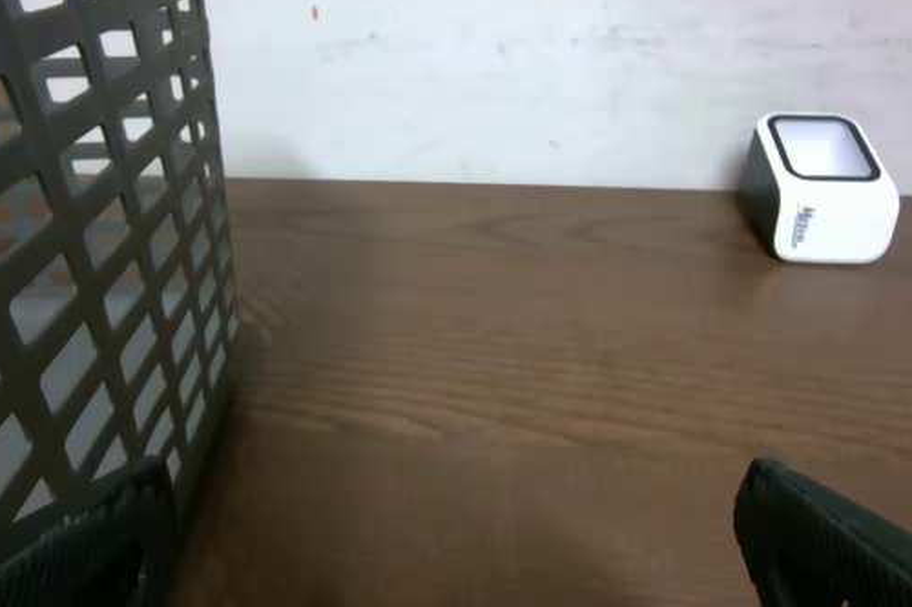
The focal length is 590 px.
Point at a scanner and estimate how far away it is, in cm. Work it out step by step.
Location: (823, 188)
Opposite edges: (739, 185), (898, 191)
Apparent size = √((898 - 739)² + (191 - 185)²) = 159 px
Real size ≈ 13.0 cm
Distance = focal length · real size / apparent size = 590 · 13.0 / 159 = 48.2 cm
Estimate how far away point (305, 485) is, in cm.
29.7
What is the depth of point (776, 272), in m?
0.46
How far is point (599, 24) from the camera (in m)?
0.53
